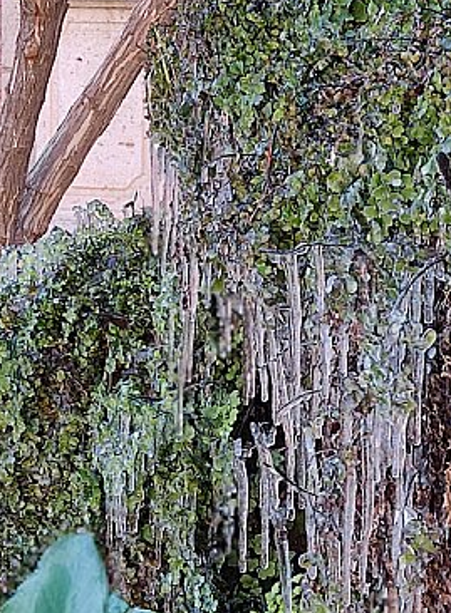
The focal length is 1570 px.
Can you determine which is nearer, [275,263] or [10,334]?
[275,263]

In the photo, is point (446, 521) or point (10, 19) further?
point (10, 19)

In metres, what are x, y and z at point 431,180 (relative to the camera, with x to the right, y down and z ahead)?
(0.23, -0.14, 1.75)

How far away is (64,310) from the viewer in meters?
2.24

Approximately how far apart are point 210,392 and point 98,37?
281 cm

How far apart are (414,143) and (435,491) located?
40cm

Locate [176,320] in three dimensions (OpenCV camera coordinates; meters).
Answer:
(-0.06, 0.02, 2.08)

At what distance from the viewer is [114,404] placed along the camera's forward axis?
2139mm

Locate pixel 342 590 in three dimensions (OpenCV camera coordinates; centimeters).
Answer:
(14, 33, 182)

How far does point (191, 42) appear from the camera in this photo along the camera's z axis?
2.09m

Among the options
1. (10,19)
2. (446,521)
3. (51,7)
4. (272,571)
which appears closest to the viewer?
(446,521)

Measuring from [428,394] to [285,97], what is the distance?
45cm

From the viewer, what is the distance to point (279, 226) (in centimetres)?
193

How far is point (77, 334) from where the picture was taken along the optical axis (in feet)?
7.29

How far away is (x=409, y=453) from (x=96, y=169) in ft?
9.98

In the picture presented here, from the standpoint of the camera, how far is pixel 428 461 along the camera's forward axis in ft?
5.62

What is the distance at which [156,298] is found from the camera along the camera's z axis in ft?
7.01

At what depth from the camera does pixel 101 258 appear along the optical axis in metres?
2.32

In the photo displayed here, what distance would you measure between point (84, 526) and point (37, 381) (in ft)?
0.72

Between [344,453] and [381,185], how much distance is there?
0.31 m

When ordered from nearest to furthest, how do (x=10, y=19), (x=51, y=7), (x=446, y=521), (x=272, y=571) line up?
1. (x=446, y=521)
2. (x=272, y=571)
3. (x=51, y=7)
4. (x=10, y=19)

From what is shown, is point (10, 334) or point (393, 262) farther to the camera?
point (10, 334)

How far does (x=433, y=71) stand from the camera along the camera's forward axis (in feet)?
5.84
